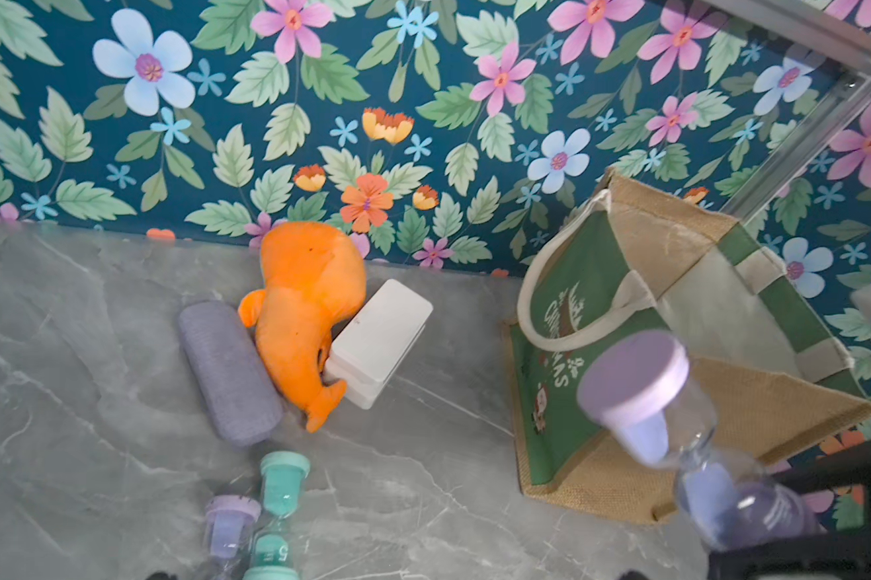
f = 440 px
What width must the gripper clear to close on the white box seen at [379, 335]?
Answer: ~0.068 meters
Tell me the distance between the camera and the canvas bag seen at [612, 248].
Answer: ~0.389 meters
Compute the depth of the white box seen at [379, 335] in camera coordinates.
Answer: ~0.480 meters
